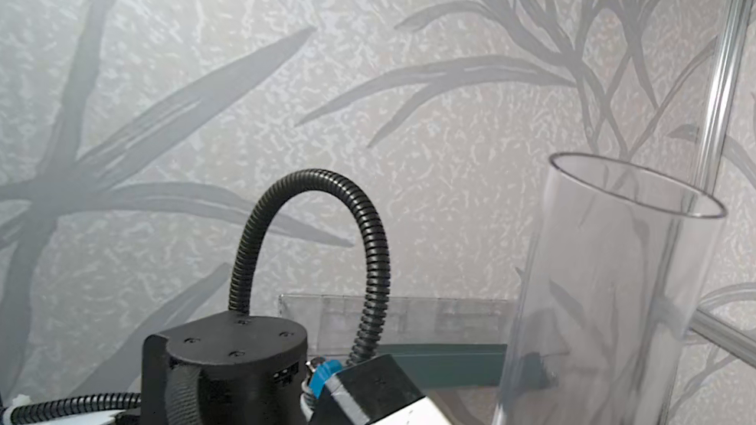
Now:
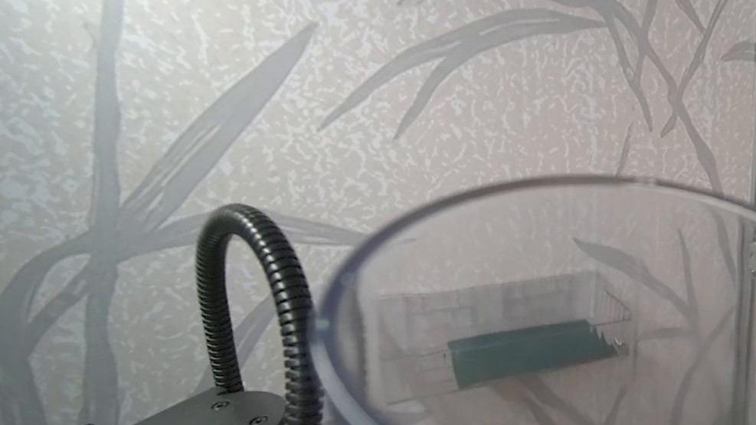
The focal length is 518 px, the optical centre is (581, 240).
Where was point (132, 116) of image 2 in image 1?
[111, 76]
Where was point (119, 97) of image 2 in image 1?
[102, 55]
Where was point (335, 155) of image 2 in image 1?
[306, 151]
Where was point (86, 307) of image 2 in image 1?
[12, 254]
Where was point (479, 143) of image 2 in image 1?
[445, 167]
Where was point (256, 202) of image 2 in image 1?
[218, 181]
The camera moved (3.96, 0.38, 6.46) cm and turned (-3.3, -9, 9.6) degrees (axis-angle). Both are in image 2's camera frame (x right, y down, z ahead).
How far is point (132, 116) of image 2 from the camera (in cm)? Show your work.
Same point in image 1: (111, 76)
Lens distortion: small, but non-square pixels can throw off triangulation
Estimated depth ≈ 51.5 cm
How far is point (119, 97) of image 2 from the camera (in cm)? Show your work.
Same point in image 1: (102, 55)
Lens distortion: small, but non-square pixels can throw off triangulation
Estimated depth ≈ 50.8 cm
